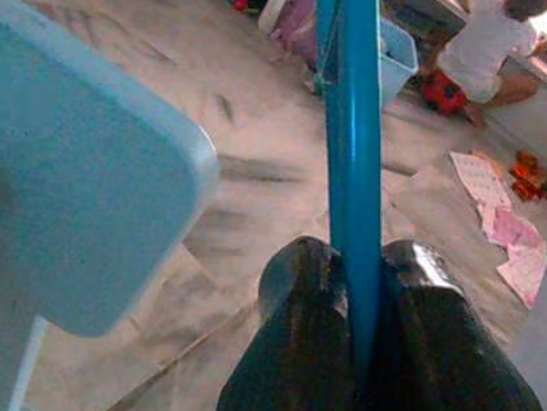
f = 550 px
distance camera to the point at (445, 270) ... 8 centimetres.
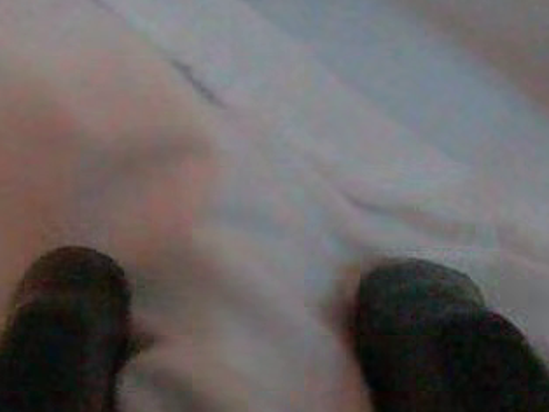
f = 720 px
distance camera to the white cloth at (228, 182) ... 9 centimetres.
